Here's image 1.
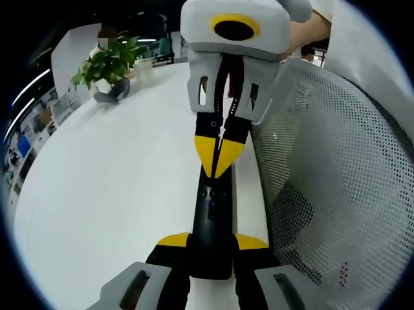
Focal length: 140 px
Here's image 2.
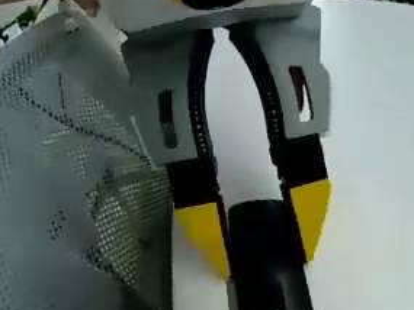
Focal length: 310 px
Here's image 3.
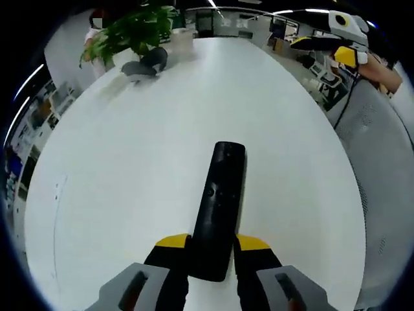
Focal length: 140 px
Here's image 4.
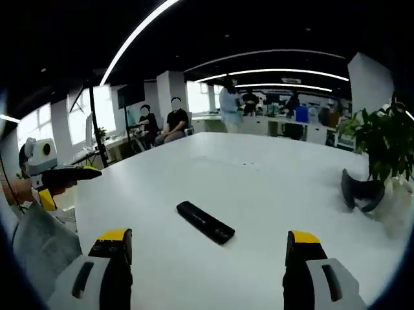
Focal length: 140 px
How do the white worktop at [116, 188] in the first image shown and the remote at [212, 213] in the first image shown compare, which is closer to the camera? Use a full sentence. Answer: Of the white worktop at [116, 188] in the first image shown and the remote at [212, 213] in the first image shown, the shallower in depth is the remote.
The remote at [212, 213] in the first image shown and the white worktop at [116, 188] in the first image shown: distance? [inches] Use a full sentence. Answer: The straight-line distance between the remote at [212, 213] in the first image shown and the white worktop at [116, 188] in the first image shown is 5.7 in.
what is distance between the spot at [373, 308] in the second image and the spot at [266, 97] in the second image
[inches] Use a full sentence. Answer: The direct distance between the spot at [373, 308] in the second image and the spot at [266, 97] in the second image works out to 4.9 in.
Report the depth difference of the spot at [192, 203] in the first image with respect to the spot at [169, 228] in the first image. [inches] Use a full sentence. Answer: Relative to the spot at [169, 228] in the first image, the spot at [192, 203] in the first image is further back by 0.8 in.
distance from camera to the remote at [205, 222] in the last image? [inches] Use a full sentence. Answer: The distance from the camera to the remote at [205, 222] in the last image is 10.0 in.
